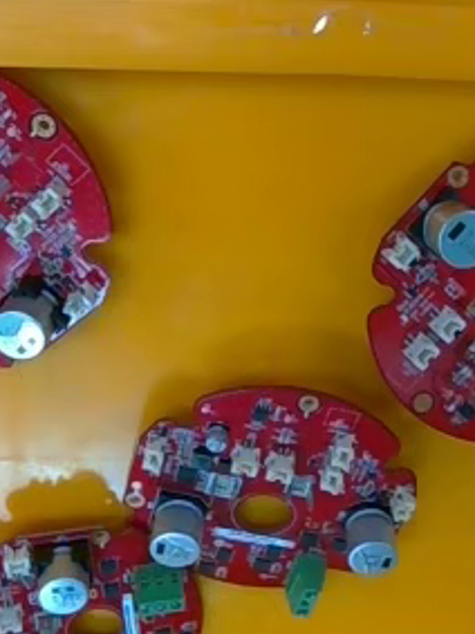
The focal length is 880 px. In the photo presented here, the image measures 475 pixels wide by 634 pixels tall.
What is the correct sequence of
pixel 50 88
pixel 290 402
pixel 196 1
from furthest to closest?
pixel 290 402
pixel 50 88
pixel 196 1

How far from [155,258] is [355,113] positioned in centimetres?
7.1

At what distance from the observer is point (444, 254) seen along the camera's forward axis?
0.759 ft

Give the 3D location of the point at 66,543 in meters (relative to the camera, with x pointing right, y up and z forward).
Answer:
(-0.055, -0.073, 0.290)

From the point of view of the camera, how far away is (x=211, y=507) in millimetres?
291

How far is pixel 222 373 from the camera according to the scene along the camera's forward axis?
27.7 centimetres

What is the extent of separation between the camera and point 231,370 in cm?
27.6

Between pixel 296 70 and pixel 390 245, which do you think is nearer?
pixel 296 70

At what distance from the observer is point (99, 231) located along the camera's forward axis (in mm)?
241

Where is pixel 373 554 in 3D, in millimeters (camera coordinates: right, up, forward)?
(43, -75, 278)

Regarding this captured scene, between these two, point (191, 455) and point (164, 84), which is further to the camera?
point (191, 455)

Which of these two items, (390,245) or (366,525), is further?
(366,525)

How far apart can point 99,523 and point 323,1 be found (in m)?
0.199

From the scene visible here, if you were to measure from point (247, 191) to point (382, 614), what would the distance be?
17.0 centimetres

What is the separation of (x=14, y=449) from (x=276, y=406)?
89mm

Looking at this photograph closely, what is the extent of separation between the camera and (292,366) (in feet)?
0.904

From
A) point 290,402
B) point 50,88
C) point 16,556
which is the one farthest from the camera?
point 16,556

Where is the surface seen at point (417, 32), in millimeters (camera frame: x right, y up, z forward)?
(35, 56, 170)

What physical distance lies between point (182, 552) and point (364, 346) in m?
0.086

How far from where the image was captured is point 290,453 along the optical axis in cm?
27.5

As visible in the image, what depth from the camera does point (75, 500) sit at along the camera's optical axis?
299 mm

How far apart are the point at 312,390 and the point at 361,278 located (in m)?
0.037

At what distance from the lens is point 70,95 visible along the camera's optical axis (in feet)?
0.782
